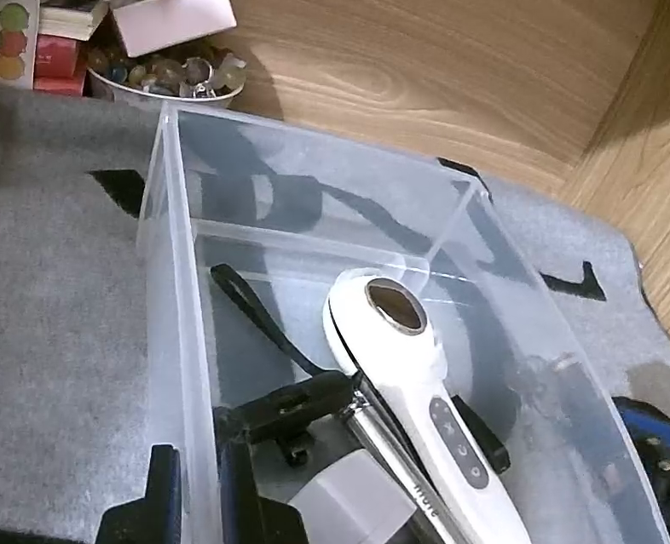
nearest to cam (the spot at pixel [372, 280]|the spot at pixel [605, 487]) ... The spot at pixel [605, 487].
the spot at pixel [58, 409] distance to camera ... 16.0 cm.
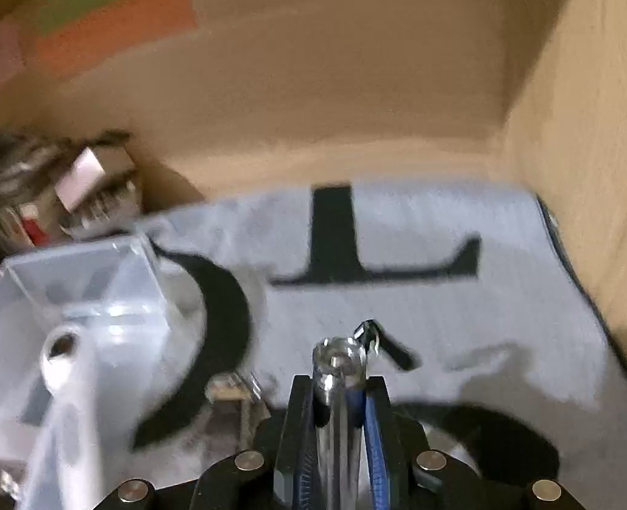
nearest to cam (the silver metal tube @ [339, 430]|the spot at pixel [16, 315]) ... The silver metal tube @ [339, 430].
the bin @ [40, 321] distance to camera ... 28.4 cm.
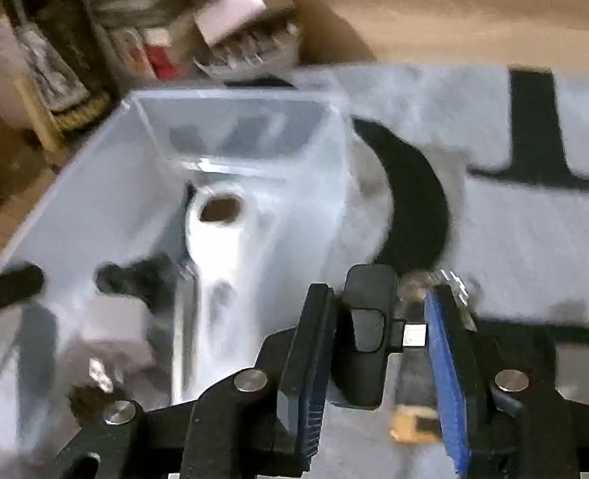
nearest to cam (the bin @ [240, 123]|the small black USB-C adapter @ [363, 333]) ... The small black USB-C adapter.
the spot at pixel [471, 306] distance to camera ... 21.4 cm.
